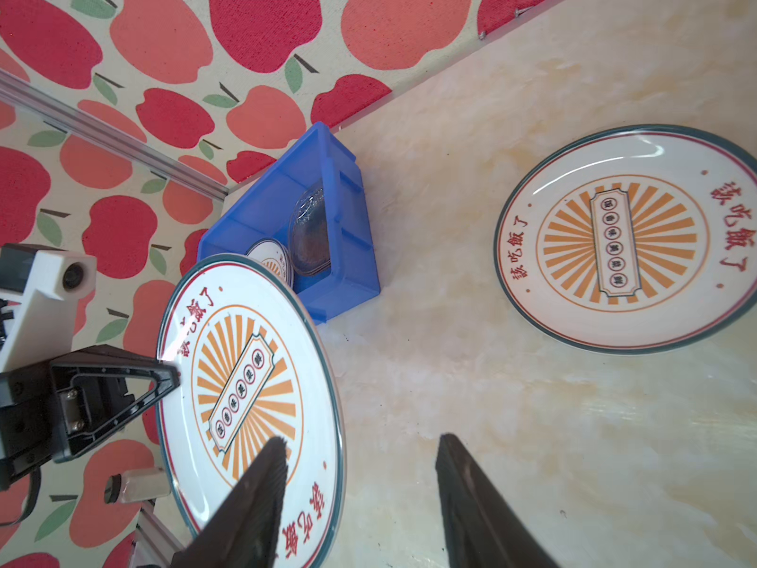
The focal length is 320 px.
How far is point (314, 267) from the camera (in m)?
0.485
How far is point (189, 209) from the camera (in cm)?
87.1
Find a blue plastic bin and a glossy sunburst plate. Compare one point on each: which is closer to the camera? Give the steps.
Blue plastic bin: at (300, 164), depth ≈ 50.1 cm
Glossy sunburst plate: at (640, 235), depth ≈ 25.5 cm
Depths: 25.5 < 50.1
Answer: glossy sunburst plate
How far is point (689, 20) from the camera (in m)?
0.276
